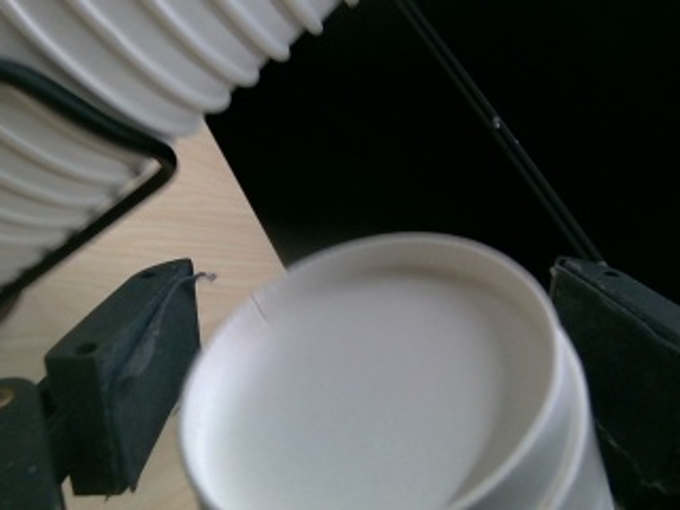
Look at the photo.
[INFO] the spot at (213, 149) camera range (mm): 556
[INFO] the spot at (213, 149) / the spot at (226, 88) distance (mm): 433
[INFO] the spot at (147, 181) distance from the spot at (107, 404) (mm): 108
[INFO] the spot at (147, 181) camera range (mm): 157
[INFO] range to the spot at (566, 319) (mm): 90
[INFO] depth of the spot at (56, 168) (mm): 131
